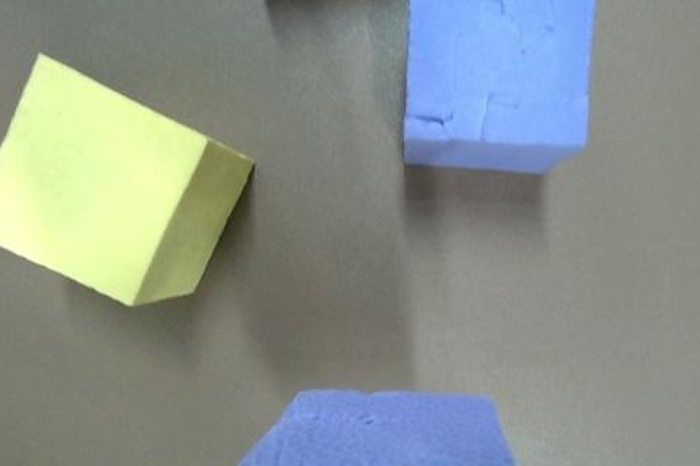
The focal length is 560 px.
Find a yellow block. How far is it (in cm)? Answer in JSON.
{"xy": [107, 192], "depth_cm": 18.4}
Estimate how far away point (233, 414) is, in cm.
25.2
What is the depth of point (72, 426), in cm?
24.9
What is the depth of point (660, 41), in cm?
24.7
